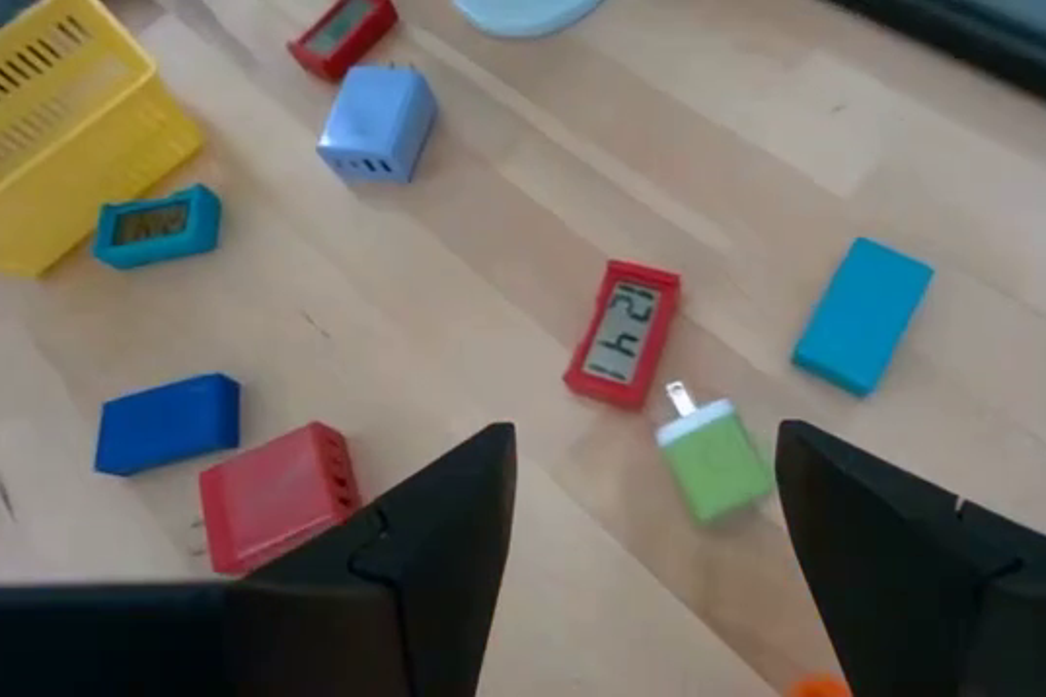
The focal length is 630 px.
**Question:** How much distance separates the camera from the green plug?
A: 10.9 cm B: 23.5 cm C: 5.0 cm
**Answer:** B

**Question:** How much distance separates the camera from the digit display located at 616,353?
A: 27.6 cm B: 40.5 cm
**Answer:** A

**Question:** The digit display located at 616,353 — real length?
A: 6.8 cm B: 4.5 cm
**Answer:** B

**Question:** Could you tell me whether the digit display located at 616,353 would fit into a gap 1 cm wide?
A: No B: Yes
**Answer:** A

